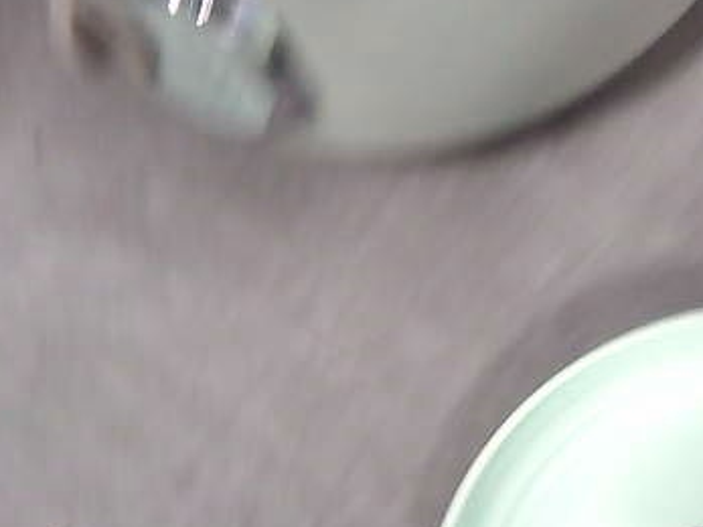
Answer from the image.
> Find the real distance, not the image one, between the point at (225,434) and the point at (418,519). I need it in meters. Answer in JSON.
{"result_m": 0.076}
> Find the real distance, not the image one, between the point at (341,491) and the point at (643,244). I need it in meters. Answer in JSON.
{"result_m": 0.131}
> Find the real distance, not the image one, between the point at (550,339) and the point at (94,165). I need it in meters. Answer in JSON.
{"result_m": 0.193}
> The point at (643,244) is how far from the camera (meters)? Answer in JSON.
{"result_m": 0.304}
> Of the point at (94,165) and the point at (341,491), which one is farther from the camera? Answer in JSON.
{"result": "point at (94,165)"}
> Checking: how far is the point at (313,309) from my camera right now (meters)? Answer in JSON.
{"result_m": 0.330}
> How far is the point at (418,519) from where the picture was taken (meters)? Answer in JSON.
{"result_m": 0.297}
